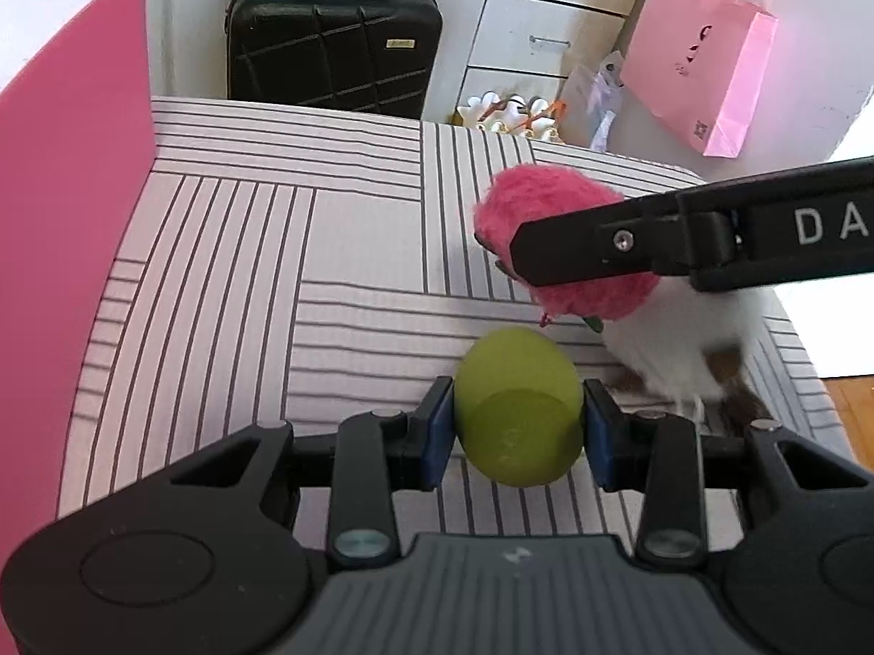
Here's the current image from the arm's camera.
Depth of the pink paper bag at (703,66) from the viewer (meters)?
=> About 0.792 meters.
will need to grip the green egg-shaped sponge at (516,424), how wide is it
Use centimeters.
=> About 3.3 centimeters.
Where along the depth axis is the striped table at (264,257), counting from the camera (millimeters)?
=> About 212 millimeters.
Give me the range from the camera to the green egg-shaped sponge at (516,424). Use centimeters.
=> About 12.8 centimeters.
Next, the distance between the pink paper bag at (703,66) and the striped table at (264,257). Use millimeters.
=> About 788 millimeters.
